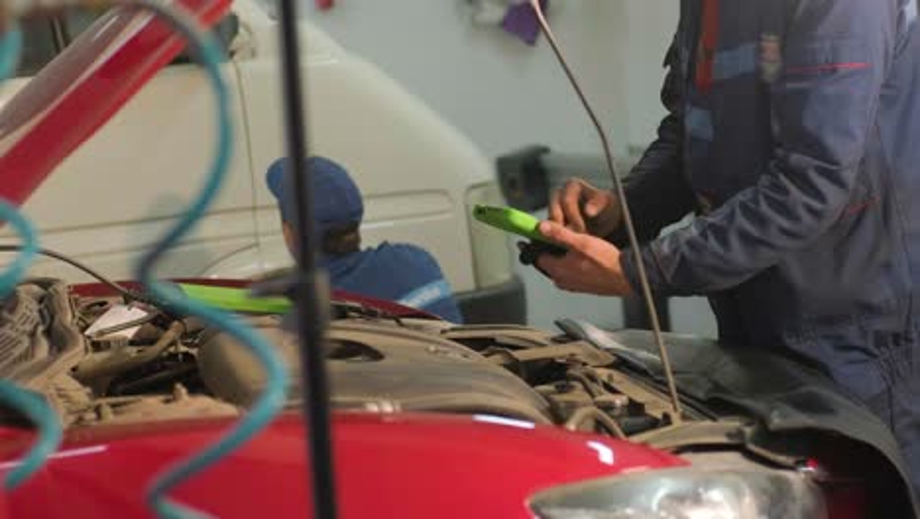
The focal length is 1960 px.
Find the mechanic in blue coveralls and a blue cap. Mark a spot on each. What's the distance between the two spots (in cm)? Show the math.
Mechanic in blue coveralls: pixel (346, 244), depth ≈ 472.3 cm
Blue cap: pixel (325, 193), depth ≈ 456.3 cm
Gap across the image ≈ 12.5 cm
Depth gap = 472.3 - 456.3 = 16.0 cm
Total distance = √(gap across the image² + depth gap²) = √(12.5² + 16.0²) = 20.3 cm
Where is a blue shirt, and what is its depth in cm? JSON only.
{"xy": [396, 278], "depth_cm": 466.7}
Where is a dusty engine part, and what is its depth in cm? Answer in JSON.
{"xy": [380, 374], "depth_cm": 309.3}
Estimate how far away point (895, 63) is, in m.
3.41
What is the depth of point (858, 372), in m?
3.46
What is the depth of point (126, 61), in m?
3.06
